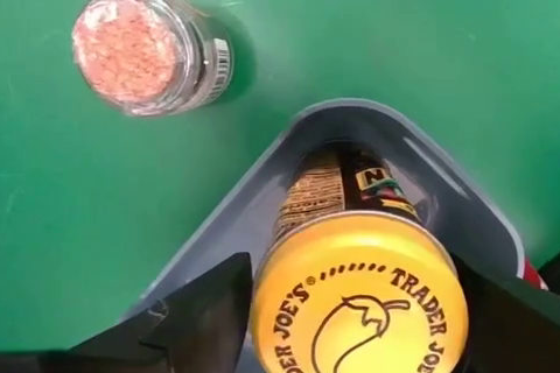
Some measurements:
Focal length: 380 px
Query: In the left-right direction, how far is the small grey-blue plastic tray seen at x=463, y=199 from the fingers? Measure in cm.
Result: That's 4.6 centimetres right.
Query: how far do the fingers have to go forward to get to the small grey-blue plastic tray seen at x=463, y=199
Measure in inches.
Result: 1.9 inches more.
